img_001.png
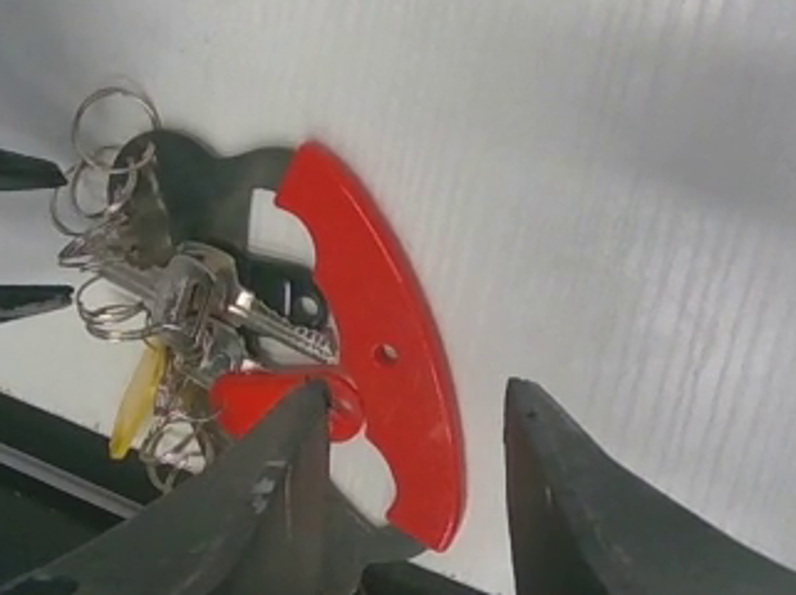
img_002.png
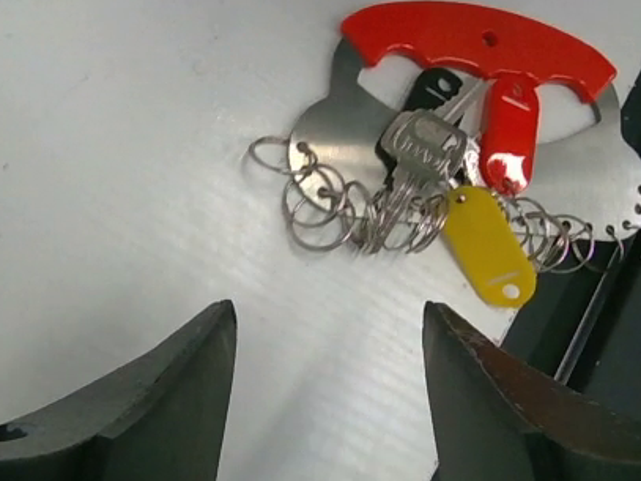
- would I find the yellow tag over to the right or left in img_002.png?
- Right.
